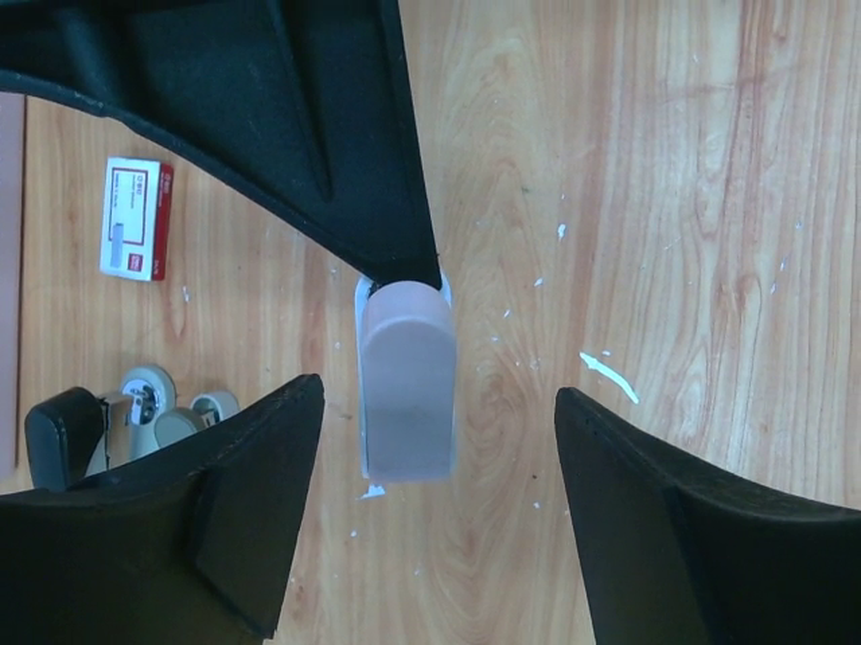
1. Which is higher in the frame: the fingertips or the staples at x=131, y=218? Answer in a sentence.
In the frame, the staples at x=131, y=218 appears higher than the fingertips.
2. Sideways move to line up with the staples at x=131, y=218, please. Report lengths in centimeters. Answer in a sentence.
For the fingers to line up with the staples at x=131, y=218, the hand should shift 18.1 centimeters left.
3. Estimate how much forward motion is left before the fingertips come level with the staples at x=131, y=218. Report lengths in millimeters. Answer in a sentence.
Only counting the approach direction, the staples at x=131, y=218 is forward of the fingertip plane by 157 millimeters.
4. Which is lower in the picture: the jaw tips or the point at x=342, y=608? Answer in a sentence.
The point at x=342, y=608 is lower in the picture.
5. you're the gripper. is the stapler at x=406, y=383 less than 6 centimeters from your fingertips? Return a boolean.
true
